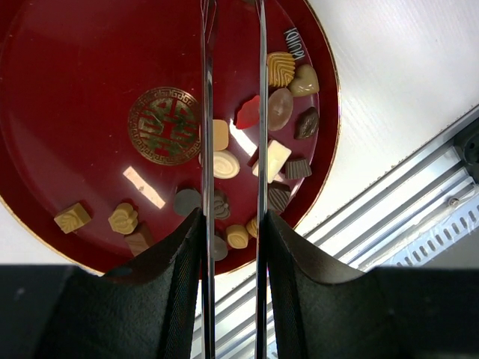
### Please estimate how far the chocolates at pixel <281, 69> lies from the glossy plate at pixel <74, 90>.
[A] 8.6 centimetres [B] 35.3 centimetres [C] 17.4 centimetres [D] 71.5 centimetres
C

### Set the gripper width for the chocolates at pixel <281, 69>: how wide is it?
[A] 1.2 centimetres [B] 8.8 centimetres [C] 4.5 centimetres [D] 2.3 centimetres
D

